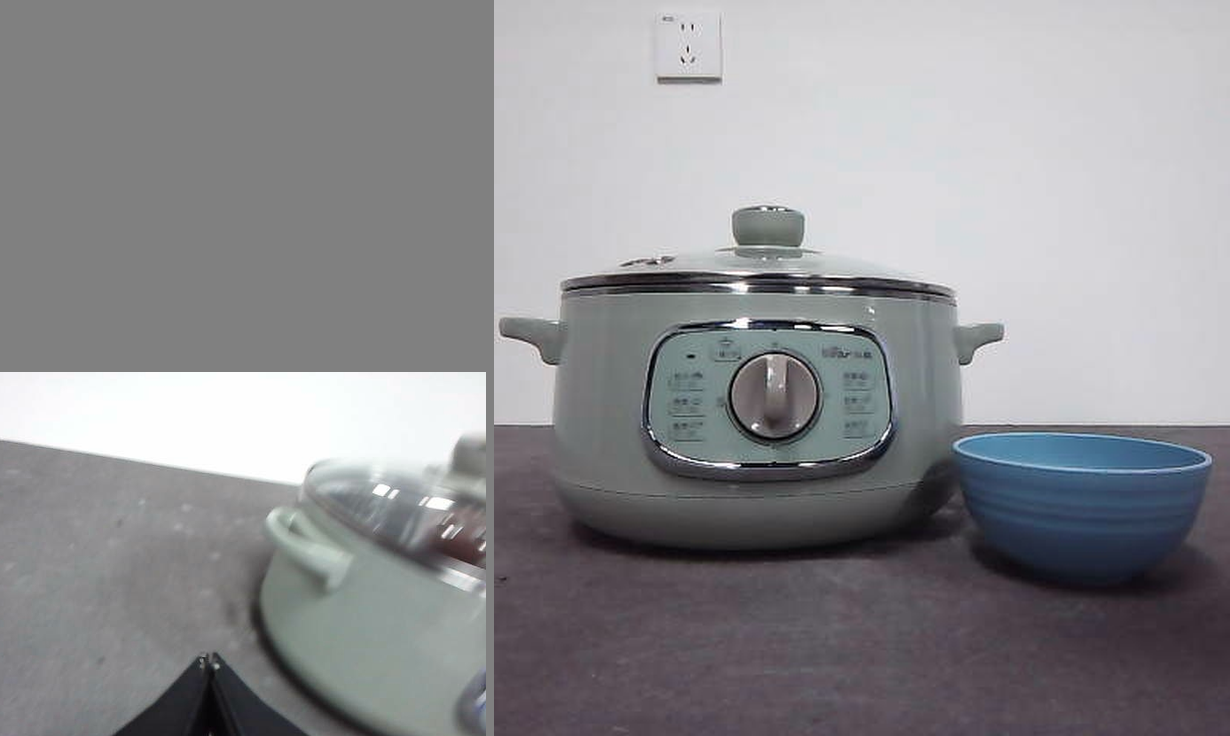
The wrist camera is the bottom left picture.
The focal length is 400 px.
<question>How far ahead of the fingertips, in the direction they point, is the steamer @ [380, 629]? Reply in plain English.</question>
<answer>The gripper's remaining advance to be level with the steamer @ [380, 629] is 108 mm.</answer>
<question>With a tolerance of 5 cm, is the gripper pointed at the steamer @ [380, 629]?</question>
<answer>no</answer>
